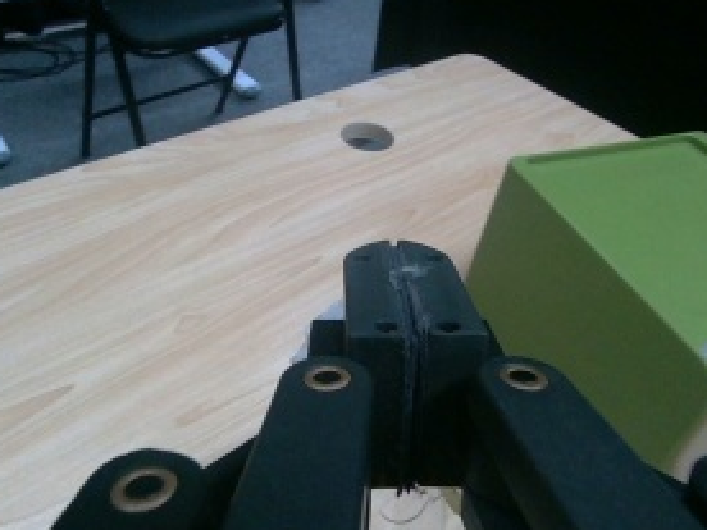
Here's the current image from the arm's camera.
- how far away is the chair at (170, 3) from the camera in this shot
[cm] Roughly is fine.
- 112 cm
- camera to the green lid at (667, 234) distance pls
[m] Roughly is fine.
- 0.25 m
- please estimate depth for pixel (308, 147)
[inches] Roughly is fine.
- 19 in
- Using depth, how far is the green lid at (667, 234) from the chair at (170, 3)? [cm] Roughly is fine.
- 113 cm
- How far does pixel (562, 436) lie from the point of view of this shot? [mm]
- 63 mm
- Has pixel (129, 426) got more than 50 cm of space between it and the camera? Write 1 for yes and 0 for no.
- 0
